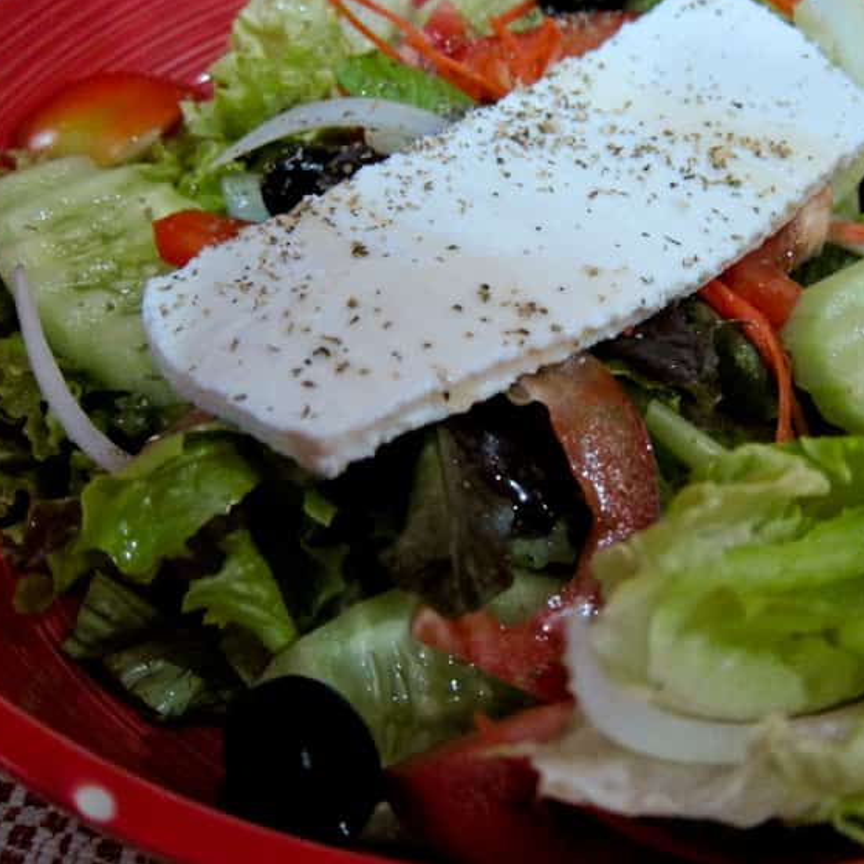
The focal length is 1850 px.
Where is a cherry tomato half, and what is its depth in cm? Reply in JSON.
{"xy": [102, 116], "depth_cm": 28.1}
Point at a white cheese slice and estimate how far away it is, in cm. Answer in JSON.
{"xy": [510, 236], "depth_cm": 24.0}
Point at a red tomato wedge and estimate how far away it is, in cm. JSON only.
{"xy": [615, 516], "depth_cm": 22.5}
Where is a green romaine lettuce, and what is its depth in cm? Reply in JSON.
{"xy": [832, 634], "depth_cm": 20.3}
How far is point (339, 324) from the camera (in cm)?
22.5
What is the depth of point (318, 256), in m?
0.236
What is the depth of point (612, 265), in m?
0.238
